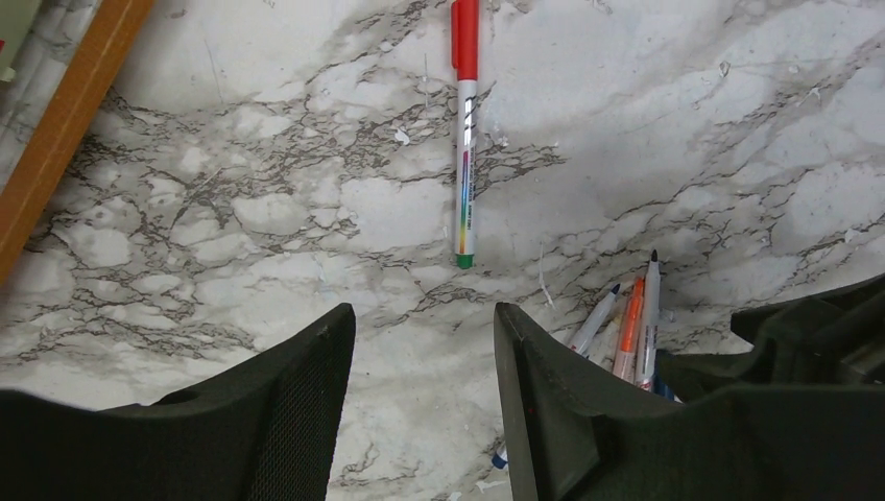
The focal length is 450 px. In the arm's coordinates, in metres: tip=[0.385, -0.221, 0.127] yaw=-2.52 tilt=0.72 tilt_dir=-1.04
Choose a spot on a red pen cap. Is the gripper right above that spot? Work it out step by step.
Red pen cap: at (469, 65)
Where the gripper would land: (416, 256)
Error right in the picture ~ 0.028 m
Error up in the picture ~ 0.103 m
Picture right, in the arm's axes = (cos(yaw), sin(yaw)) = (cos(-2.52), sin(-2.52)) = (-0.813, -0.582)
Picture up, in the arm's axes = (-sin(yaw), cos(yaw)) = (0.582, -0.813)
Move = error right * picture right + error up * picture up = 0.028 * (-0.813, -0.582) + 0.103 * (0.582, -0.813) = (0.037, -0.100) m
Target = tip + move = (0.385, -0.221) + (0.037, -0.100) = (0.422, -0.321) m
Distance to move = sqrt(0.037**2 + (-0.100)**2) = 0.107 m
Lined up (within 0.02 m)? 0.107 >= 0.02, so no
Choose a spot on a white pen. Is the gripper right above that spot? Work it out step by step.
White pen: at (646, 344)
Where the gripper would land: (416, 256)
Error right in the picture ~ 0.137 m
Error up in the picture ~ -0.054 m
Picture right, in the arm's axes = (cos(yaw), sin(yaw)) = (cos(-2.52), sin(-2.52)) = (-0.813, -0.582)
Picture up, in the arm's axes = (-sin(yaw), cos(yaw)) = (0.582, -0.813)
Move = error right * picture right + error up * picture up = 0.137 * (-0.813, -0.582) + (-0.054) * (0.582, -0.813) = (-0.143, -0.036) m
Target = tip + move = (0.385, -0.221) + (-0.143, -0.036) = (0.242, -0.257) m
Distance to move = sqrt((-0.143)**2 + (-0.036)**2) = 0.147 m
Lined up (within 0.02 m)? 0.147 >= 0.02, so no
